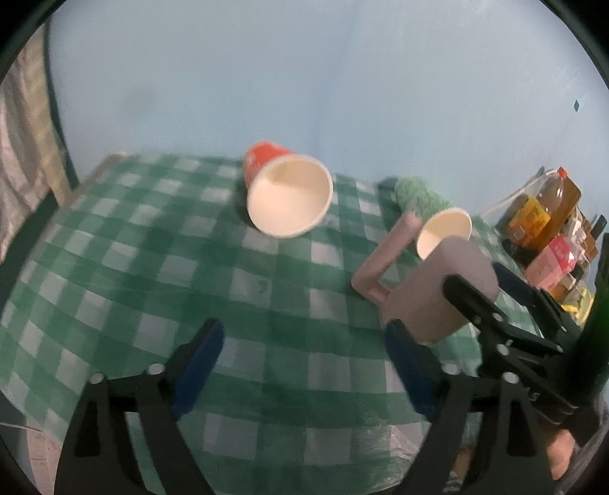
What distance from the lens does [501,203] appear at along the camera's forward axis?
16.03 inches

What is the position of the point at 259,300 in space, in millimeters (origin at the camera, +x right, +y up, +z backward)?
(-36, -36, -191)

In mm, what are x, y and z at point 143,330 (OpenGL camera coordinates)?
(-123, -57, -145)

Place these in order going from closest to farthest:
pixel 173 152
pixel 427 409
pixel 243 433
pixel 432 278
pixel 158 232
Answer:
pixel 427 409 → pixel 243 433 → pixel 432 278 → pixel 158 232 → pixel 173 152

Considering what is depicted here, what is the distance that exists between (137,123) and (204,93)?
0.127 meters

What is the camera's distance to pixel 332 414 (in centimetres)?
14.3

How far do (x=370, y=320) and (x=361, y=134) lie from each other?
0.885 feet

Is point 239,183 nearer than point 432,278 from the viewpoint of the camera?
No

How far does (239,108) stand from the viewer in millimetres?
274

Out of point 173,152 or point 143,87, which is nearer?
point 143,87

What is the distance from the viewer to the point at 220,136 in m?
0.304

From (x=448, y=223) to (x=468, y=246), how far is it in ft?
0.501

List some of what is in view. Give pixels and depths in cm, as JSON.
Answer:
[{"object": "green checked tablecloth", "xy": [152, 286], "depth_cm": 17.0}, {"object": "green paper cup", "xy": [430, 213], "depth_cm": 24.7}, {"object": "mug", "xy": [438, 289], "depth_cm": 14.8}, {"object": "red paper cup", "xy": [286, 194], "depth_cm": 27.1}]

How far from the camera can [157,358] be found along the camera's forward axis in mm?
136

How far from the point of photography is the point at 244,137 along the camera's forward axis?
1.017ft

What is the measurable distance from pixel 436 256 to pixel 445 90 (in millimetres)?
297

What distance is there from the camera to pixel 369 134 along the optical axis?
0.316m

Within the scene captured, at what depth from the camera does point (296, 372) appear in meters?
0.159
